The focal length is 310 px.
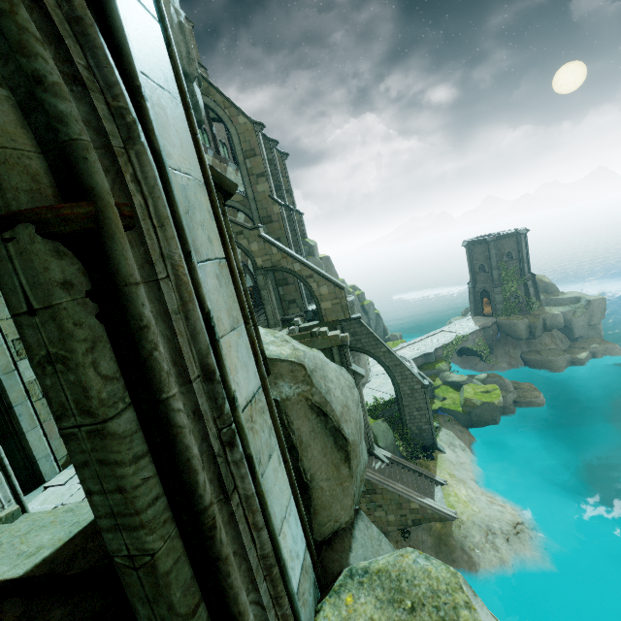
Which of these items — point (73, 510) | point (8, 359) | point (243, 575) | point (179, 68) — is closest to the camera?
point (243, 575)

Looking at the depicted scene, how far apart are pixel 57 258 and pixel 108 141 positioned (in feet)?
1.91

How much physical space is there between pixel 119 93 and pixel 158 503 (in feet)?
6.52

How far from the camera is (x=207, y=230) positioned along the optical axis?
6.51 ft

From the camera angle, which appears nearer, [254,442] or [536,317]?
[254,442]

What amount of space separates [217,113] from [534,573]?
3581 centimetres

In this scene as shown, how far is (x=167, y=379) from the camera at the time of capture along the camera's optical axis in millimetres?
1500

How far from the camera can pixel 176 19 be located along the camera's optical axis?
17.8 meters

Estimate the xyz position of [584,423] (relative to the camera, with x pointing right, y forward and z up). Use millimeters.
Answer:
(25229, 28578, -10404)

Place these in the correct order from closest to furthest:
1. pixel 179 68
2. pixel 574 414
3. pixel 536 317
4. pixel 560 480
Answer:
pixel 179 68
pixel 560 480
pixel 574 414
pixel 536 317

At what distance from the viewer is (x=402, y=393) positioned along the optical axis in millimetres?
23000

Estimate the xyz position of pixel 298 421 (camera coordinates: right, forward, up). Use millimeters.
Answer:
(-120, 3072, -1099)

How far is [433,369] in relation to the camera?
3162 cm

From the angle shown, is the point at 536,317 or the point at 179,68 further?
the point at 536,317

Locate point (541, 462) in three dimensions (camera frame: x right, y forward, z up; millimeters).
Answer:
(17841, 23938, -11707)

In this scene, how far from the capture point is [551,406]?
30.5 meters

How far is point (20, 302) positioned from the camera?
1.31 metres

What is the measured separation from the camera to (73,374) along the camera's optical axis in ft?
4.43

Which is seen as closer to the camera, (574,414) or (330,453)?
(330,453)

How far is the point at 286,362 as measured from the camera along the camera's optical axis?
3.31 m

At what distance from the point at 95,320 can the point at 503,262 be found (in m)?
43.1

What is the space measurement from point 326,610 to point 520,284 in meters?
43.1

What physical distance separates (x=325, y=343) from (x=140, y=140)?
57.8 ft
